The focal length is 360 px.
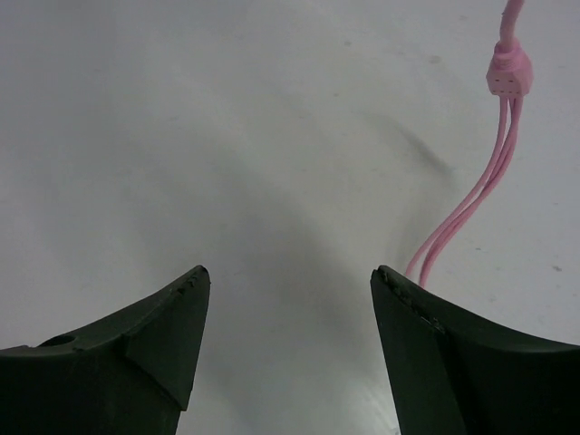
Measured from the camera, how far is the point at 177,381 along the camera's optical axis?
10.7cm

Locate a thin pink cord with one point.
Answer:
[476,190]

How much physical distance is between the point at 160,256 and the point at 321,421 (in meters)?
0.154

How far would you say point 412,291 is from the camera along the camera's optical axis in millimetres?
112

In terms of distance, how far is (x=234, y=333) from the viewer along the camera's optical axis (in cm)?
23.6

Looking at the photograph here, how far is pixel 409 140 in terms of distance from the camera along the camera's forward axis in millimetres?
262

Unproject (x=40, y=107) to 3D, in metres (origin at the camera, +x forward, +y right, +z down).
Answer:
(0.301, -0.217, -0.096)

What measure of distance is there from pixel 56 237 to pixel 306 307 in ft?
0.641

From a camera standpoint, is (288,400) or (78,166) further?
(78,166)

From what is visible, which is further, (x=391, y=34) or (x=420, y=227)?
(x=391, y=34)

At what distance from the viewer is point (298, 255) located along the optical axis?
24.6 cm

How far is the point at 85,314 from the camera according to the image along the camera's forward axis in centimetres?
24.9

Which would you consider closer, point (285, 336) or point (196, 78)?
point (285, 336)

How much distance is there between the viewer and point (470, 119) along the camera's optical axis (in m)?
0.263

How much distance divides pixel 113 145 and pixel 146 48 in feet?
0.308

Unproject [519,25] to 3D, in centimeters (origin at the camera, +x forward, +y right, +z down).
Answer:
(28.1, 18.0, -15.5)

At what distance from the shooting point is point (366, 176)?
0.846 feet

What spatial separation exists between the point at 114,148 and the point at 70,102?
65 mm
